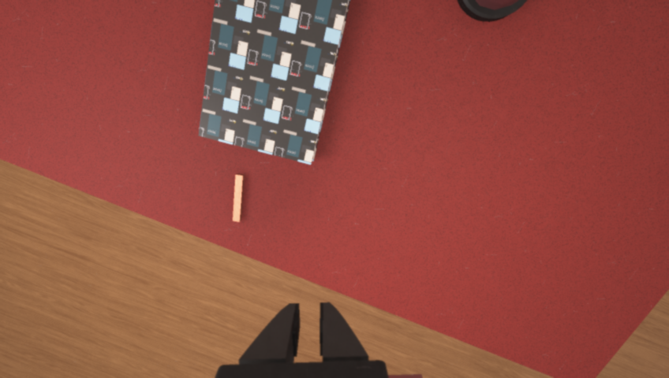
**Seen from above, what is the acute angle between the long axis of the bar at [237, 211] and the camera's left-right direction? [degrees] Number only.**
82

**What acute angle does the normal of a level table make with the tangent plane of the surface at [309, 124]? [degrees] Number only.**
90

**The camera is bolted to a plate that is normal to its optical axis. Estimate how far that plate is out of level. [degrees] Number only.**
16

